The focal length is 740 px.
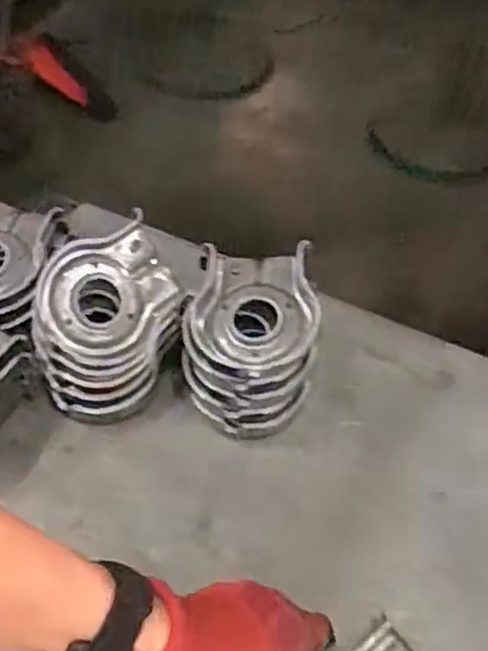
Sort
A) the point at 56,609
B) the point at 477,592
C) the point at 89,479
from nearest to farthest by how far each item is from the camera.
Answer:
the point at 56,609, the point at 477,592, the point at 89,479

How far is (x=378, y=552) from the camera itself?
567 millimetres

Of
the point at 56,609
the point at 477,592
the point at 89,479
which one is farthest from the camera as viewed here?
the point at 89,479

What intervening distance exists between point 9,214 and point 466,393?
0.469m

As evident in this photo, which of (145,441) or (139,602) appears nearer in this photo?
(139,602)

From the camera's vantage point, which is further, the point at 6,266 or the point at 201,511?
the point at 6,266

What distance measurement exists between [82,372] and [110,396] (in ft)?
0.105

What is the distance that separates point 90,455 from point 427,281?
1458 mm

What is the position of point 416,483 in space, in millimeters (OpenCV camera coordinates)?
(144, 131, 608)

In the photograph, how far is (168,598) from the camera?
16.28 inches

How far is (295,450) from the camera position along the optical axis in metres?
0.626

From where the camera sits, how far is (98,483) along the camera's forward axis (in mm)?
605

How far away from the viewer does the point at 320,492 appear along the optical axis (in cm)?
60.2

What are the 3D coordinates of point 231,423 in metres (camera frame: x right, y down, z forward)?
(-0.010, 0.084, 0.622)

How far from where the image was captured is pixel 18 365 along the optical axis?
0.636m

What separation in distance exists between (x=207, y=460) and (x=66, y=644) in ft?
0.854

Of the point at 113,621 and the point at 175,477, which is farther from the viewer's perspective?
the point at 175,477

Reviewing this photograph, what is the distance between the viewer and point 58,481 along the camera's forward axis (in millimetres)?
602

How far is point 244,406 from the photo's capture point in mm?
607

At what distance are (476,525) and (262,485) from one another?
0.572 ft

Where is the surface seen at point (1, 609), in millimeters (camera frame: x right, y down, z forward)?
(-113, 132, 343)

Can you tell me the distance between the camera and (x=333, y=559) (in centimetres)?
56.0

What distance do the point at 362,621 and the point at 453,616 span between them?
7.0cm
